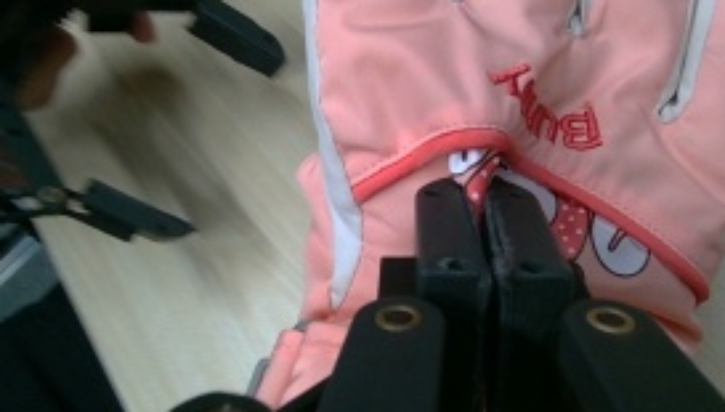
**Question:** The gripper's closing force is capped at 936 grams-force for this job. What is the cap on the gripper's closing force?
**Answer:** The closing force is capped at 936 grams-force.

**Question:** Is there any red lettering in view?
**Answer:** Yes, there is

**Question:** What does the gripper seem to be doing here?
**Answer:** Handling a fabric item

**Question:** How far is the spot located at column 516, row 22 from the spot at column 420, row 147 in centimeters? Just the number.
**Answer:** 2.7

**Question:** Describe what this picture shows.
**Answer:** A black gripper is over a pink fabric item with red lettering and a white cartoon print, lying on a light wood-look surface, with another black gripper at the left.

